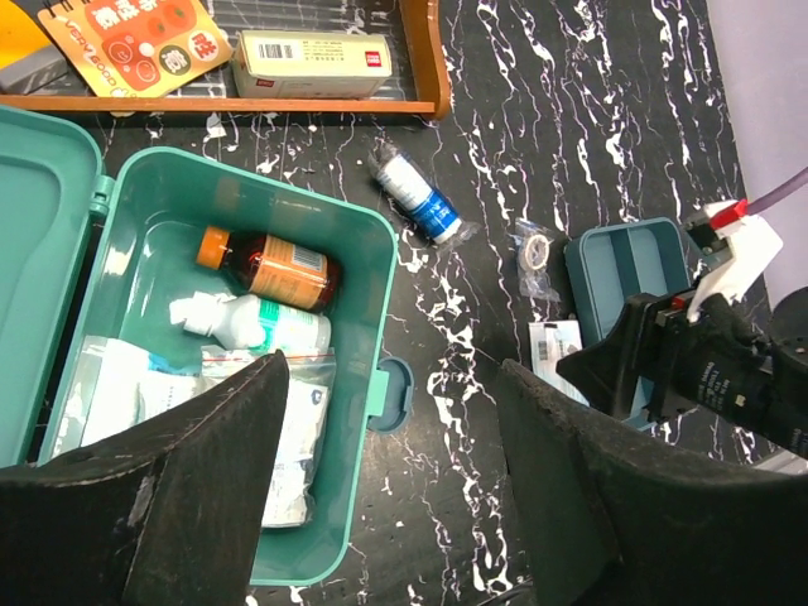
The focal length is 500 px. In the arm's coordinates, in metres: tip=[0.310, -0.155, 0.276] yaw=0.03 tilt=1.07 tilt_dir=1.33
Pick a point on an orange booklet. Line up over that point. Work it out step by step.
Orange booklet: pixel (133, 47)
Going straight down, the gripper lands at: (247, 371)
Error right in the picture: about -0.095 m
Error up in the picture: about 0.231 m
Picture right, in the arm's axes = (cos(yaw), sin(yaw)) = (cos(0.03), sin(0.03)) = (1.000, 0.030)
Picture up, in the arm's axes = (-sin(yaw), cos(yaw)) = (-0.030, 1.000)
Move = error right * picture right + error up * picture up = -0.095 * (1.000, 0.030) + 0.231 * (-0.030, 1.000) = (-0.102, 0.228) m
Target = tip + move = (0.310, -0.155) + (-0.102, 0.228) = (0.208, 0.073) m
Length of the move = sqrt((-0.102)^2 + 0.228^2) = 0.250 m
Lined up before the move (within 0.02 m)? 0.250 >= 0.02, so no
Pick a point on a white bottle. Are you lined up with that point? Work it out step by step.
White bottle: pixel (245, 322)
Going straight down, the gripper lands at: (247, 371)
Error right in the picture: about -0.010 m
Error up in the picture: about 0.032 m
Picture right, in the arm's axes = (cos(yaw), sin(yaw)) = (cos(0.03), sin(0.03)) = (1.000, 0.030)
Picture up, in the arm's axes = (-sin(yaw), cos(yaw)) = (-0.030, 1.000)
Move = error right * picture right + error up * picture up = -0.010 * (1.000, 0.030) + 0.032 * (-0.030, 1.000) = (-0.011, 0.032) m
Target = tip + move = (0.310, -0.155) + (-0.011, 0.032) = (0.299, -0.123) m
Length of the move = sqrt((-0.011)^2 + 0.032^2) = 0.034 m
Lined up (within 0.02 m)? 0.034 >= 0.02, so no
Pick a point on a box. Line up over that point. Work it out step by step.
Box: pixel (275, 63)
Going straight down, the gripper lands at: (247, 371)
Error right in the picture: about 0.000 m
Error up in the picture: about 0.219 m
Picture right, in the arm's axes = (cos(yaw), sin(yaw)) = (cos(0.03), sin(0.03)) = (1.000, 0.030)
Picture up, in the arm's axes = (-sin(yaw), cos(yaw)) = (-0.030, 1.000)
Move = error right * picture right + error up * picture up = 0.000 * (1.000, 0.030) + 0.219 * (-0.030, 1.000) = (-0.007, 0.219) m
Target = tip + move = (0.310, -0.155) + (-0.007, 0.219) = (0.303, 0.064) m
Length of the move = sqrt((-0.007)^2 + 0.219^2) = 0.219 m
Lined up before the move (within 0.02 m)? 0.219 >= 0.02, so no
